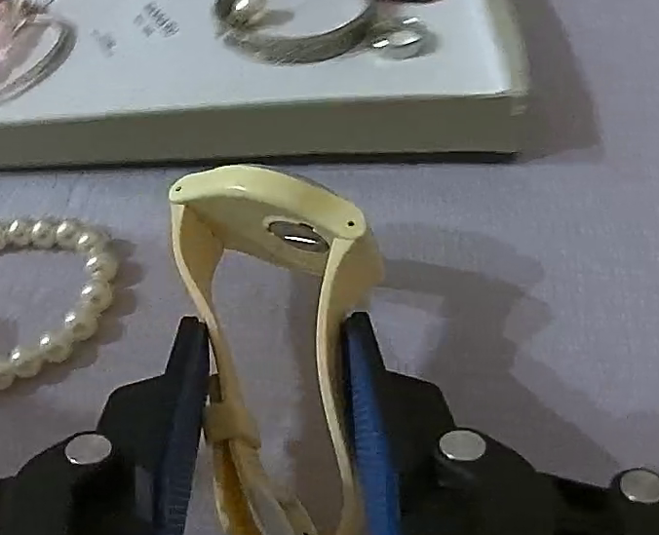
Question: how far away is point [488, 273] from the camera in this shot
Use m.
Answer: 0.162 metres

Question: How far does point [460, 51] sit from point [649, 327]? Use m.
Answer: 0.126 metres

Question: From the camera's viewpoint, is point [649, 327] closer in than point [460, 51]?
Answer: yes

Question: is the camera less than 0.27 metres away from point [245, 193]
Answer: yes

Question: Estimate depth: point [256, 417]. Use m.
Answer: 0.144 metres

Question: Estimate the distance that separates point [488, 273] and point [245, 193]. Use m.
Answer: 0.074 metres

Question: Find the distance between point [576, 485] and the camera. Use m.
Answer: 0.078 metres

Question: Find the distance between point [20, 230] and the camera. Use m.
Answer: 0.177 metres

